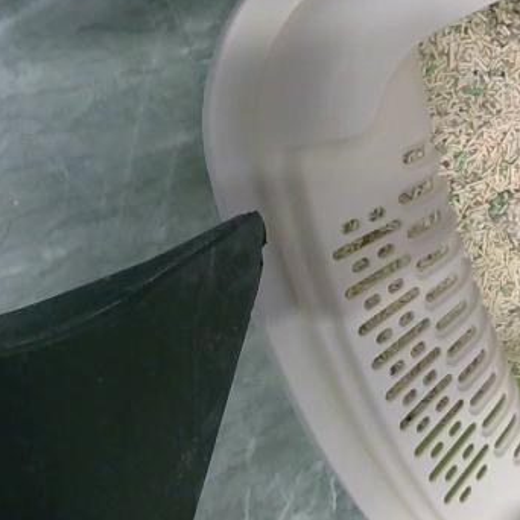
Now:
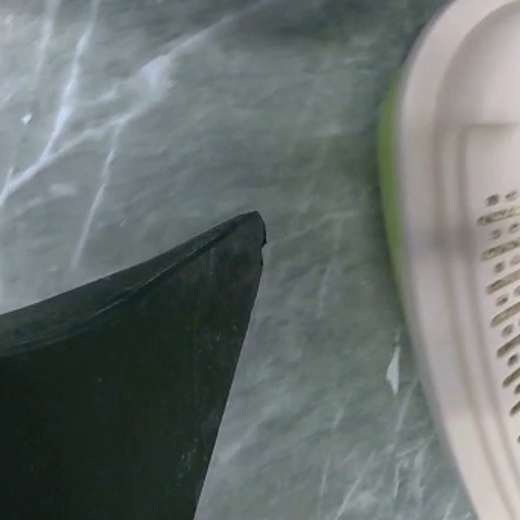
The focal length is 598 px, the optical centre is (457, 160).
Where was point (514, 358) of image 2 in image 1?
[411, 393]
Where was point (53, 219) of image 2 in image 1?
out of view
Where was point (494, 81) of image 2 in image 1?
[322, 83]
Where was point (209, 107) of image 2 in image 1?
[2, 140]
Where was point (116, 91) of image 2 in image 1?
out of view
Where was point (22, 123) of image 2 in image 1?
out of view
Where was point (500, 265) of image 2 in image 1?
[374, 298]
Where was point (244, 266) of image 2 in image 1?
on the gripper
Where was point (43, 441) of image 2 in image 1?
on the gripper
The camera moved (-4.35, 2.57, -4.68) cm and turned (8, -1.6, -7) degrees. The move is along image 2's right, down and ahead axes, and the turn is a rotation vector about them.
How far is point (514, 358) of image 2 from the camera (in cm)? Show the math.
In image 1: (411, 393)
Lens distortion: small
With the camera's turn undone = (411, 393) rotated by (-8, 1.6, 7) degrees = (390, 487)
Disparity in y = 487 - 358 = 129 px
Pixels from centre = 487 - 160 = 327 px
Depth = (focal length · move down - pixels from centre · move ahead) / disparity = (598 · 2.57 - 327 · (-4.68)) / 129 = (1536.86 - (-1530.36)) / 129 = 3067.22 / 129 = 23.8 cm
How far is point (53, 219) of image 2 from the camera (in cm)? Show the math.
In image 1: out of view, so can't triangulate
Estimated depth ≈ 22.6 cm
